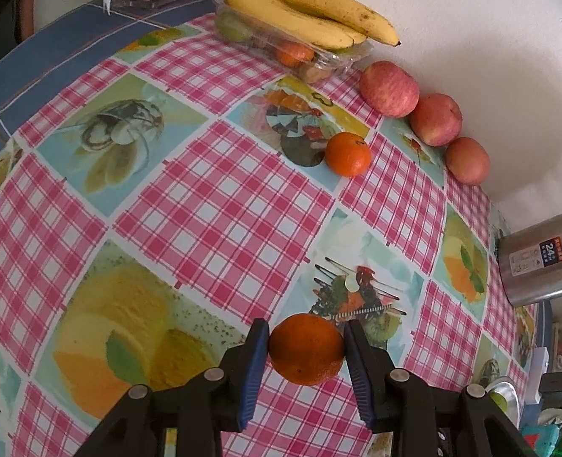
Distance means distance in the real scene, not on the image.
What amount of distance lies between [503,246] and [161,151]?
46.1cm

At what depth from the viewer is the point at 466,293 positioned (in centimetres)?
23.2

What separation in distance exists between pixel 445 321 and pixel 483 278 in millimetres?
110

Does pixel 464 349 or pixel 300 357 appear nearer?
pixel 300 357

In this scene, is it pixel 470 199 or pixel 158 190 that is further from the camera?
pixel 470 199

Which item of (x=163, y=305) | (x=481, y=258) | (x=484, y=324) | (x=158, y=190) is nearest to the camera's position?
(x=163, y=305)

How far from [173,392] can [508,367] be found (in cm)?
42.5

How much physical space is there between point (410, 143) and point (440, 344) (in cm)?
24.2

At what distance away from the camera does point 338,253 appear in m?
0.193

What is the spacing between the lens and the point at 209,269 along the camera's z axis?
157 millimetres

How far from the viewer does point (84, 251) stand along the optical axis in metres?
0.131

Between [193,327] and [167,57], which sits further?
[167,57]

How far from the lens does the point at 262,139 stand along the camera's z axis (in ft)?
0.676

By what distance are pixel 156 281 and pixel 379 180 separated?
0.209 meters

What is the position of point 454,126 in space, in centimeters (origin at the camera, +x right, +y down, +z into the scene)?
(22.0, -14.2, 26.6)

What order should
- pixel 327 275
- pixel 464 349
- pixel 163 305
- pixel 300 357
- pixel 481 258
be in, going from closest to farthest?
pixel 300 357, pixel 163 305, pixel 327 275, pixel 464 349, pixel 481 258

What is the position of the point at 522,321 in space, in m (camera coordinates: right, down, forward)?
(0.414, 0.147, 0.280)

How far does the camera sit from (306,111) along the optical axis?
0.237 metres

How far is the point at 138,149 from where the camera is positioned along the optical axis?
0.168 m

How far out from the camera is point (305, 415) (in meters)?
0.139

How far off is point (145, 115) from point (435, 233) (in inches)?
11.75

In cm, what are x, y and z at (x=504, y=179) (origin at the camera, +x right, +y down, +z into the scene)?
(36.9, -9.7, 31.0)

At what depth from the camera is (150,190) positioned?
0.161m
